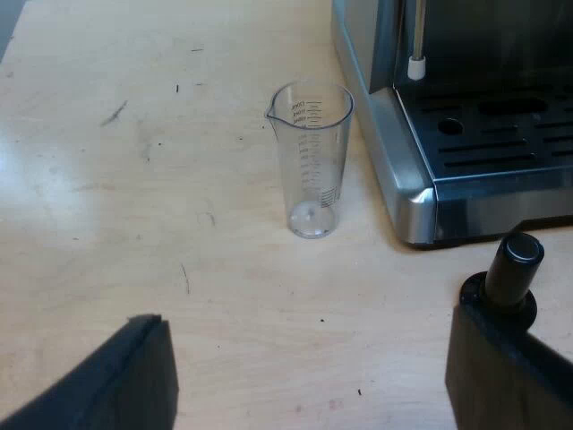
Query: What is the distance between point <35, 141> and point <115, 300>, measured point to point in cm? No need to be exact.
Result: About 20 cm
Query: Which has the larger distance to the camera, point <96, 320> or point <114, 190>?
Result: Point <114, 190>
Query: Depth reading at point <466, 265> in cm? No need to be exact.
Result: About 40 cm
